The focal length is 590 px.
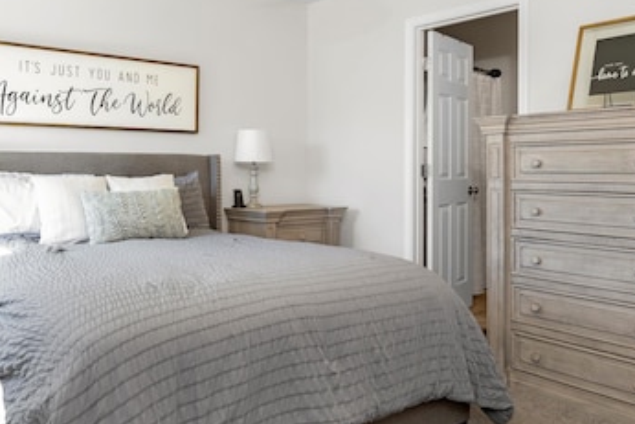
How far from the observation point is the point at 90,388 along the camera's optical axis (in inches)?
55.3

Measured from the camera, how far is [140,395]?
1457 mm

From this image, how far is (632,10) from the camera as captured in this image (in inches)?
122

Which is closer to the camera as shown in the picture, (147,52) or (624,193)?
(624,193)

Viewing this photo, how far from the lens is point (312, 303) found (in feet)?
6.28

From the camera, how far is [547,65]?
340 cm

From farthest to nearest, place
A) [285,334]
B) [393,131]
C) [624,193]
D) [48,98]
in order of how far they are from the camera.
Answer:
1. [393,131]
2. [48,98]
3. [624,193]
4. [285,334]

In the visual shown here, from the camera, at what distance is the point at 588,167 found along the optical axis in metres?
2.83

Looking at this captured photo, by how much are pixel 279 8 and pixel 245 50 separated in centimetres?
50

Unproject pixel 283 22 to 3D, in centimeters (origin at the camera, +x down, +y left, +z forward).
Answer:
(-148, 28, 459)

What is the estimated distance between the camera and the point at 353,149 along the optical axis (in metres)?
4.50

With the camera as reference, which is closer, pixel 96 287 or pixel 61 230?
pixel 96 287

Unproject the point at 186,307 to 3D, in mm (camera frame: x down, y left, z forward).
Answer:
(272, 378, 1667)

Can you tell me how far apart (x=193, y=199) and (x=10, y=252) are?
1.27 meters

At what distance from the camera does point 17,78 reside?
3.18m

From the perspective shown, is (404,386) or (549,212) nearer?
(404,386)

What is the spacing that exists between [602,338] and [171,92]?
2826mm

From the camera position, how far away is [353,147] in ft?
14.7

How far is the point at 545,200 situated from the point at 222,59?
2.39 m

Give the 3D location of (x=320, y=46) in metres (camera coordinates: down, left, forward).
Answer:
(-1.31, -0.01, 4.67)

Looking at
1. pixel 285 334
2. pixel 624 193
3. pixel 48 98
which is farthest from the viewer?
pixel 48 98

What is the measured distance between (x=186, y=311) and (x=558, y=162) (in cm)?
203

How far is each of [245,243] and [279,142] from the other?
1869mm
